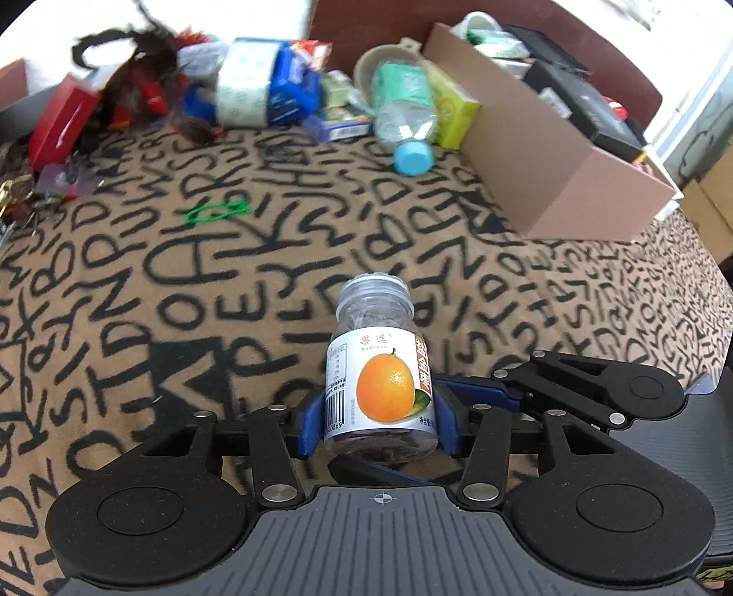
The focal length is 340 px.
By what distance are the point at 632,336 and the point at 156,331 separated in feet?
1.26

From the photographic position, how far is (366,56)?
1.000ft

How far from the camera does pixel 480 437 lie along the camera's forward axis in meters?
0.08

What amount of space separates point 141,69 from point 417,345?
309 mm

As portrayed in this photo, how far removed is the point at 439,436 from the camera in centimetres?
11.3

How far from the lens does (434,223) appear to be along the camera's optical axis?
264 millimetres

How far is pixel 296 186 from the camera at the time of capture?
0.24m

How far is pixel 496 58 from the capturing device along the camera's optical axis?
280 mm

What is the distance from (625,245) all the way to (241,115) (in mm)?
480

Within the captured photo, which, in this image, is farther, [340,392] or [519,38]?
[519,38]

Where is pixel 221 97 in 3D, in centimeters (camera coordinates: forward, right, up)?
(22.5, -13.3, 17.9)

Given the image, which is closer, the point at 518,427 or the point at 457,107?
the point at 518,427

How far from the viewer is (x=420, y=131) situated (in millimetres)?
271

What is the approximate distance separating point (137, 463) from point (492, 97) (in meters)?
0.37

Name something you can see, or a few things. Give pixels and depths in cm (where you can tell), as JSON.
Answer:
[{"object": "blue cap", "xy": [414, 158], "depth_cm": 26.5}, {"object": "cardboard box container", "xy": [549, 174], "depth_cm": 24.5}, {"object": "clear plastic jar", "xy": [380, 366]}, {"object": "red box", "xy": [60, 123]}, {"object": "green box", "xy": [453, 114], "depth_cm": 30.7}, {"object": "green clip", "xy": [215, 211], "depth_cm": 20.8}]

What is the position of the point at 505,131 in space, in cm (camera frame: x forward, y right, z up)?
(27.6, 11.9, 16.9)

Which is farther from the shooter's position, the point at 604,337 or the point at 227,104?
the point at 604,337

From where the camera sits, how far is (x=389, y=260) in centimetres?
23.0
